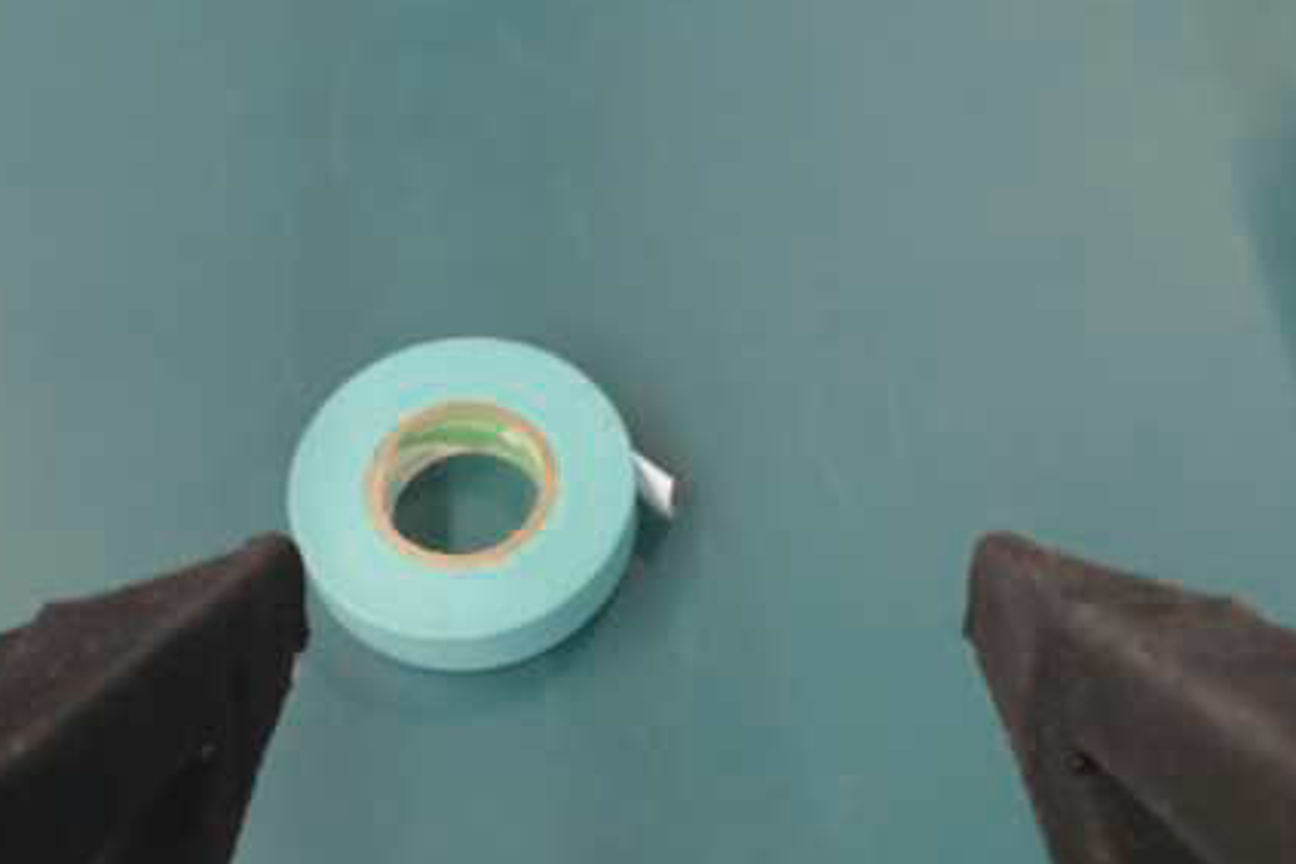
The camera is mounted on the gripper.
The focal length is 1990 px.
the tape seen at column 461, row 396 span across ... 5 cm
